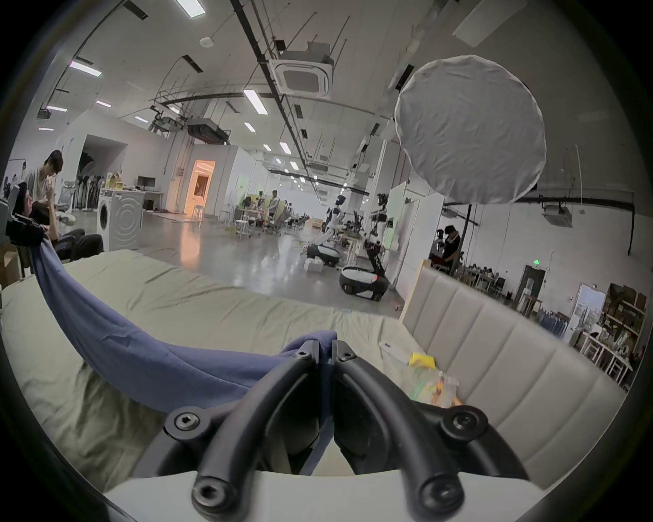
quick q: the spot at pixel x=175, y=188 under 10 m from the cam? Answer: Yes
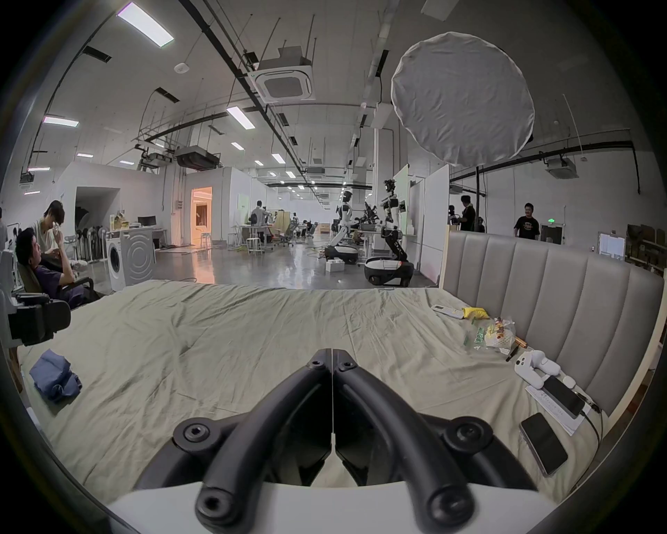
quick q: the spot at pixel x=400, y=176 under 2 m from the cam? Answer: No
